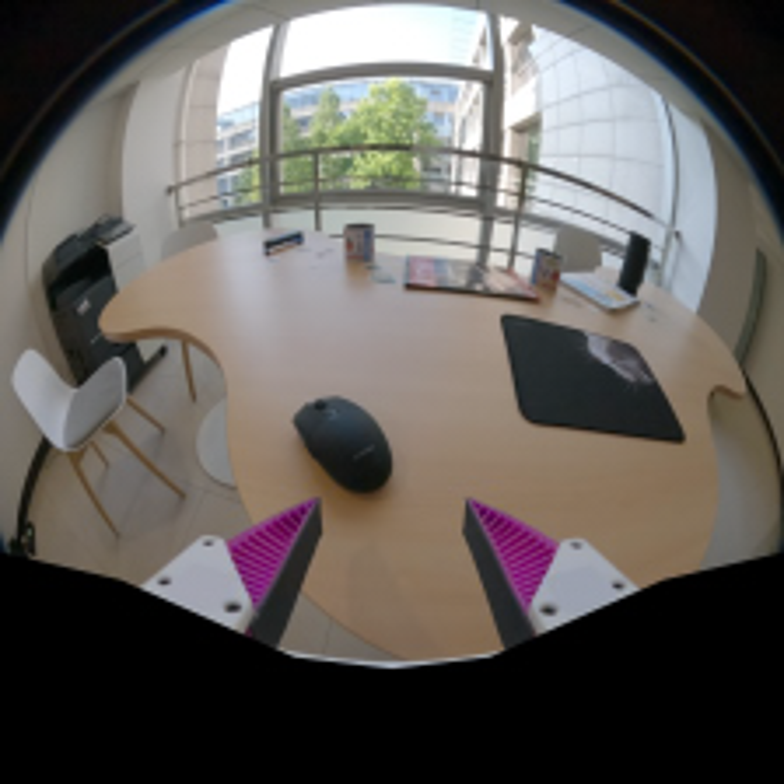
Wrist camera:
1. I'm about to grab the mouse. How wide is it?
Approximately 5.9 centimeters.
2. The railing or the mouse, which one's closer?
The mouse.
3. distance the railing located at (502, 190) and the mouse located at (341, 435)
Approximately 196.3 centimeters.
